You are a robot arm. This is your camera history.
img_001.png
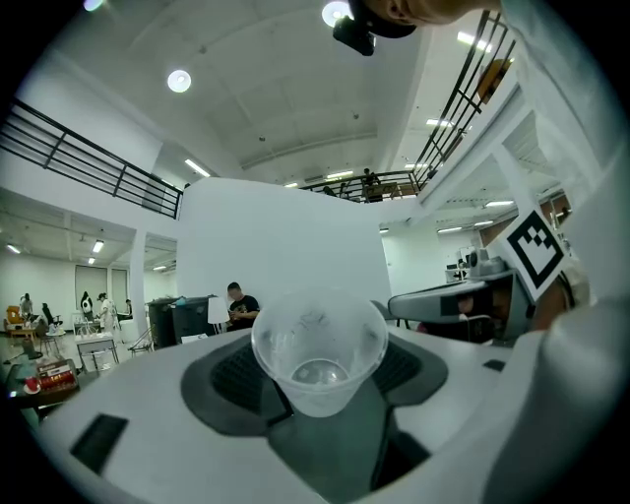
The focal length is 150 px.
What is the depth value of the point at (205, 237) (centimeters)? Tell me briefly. Somewhere near 249 cm.
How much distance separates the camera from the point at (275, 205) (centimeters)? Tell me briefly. 229 cm from the camera.
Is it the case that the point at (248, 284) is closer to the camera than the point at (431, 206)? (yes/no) Yes.
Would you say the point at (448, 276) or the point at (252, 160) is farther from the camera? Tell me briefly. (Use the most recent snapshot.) The point at (252, 160) is the farther one.
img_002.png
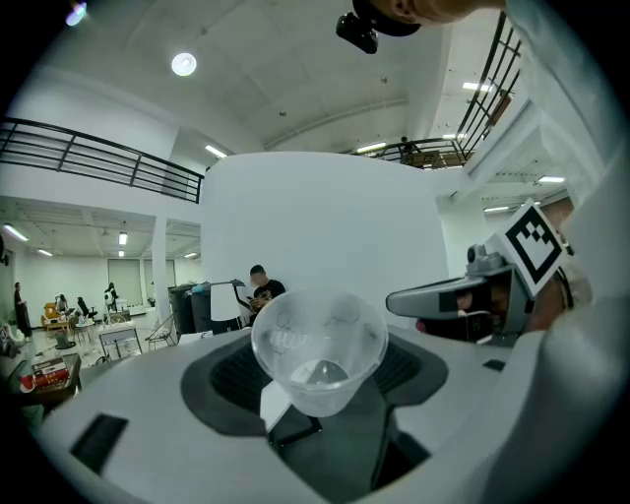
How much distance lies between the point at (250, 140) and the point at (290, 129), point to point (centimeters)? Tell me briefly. I get 161 cm.
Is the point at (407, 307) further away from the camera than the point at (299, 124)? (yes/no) No.
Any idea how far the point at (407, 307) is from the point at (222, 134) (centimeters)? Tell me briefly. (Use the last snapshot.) About 582 cm apart.
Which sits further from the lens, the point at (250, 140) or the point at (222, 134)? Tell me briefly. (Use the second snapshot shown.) The point at (250, 140) is the more distant one.
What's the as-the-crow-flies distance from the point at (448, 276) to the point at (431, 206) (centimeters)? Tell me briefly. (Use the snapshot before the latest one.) I get 321 cm.
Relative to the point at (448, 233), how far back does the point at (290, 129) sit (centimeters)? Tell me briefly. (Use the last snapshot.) Roughly 148 cm.
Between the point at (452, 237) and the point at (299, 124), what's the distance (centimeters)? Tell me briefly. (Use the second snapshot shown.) Roughly 637 cm in a straight line.
